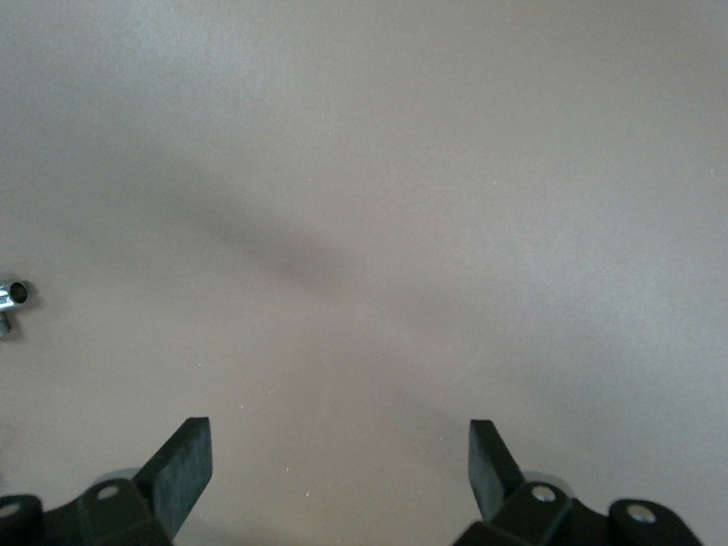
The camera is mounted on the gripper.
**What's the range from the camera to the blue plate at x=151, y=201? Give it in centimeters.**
Not in view

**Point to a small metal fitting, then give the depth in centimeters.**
x=13, y=298, 28.6cm

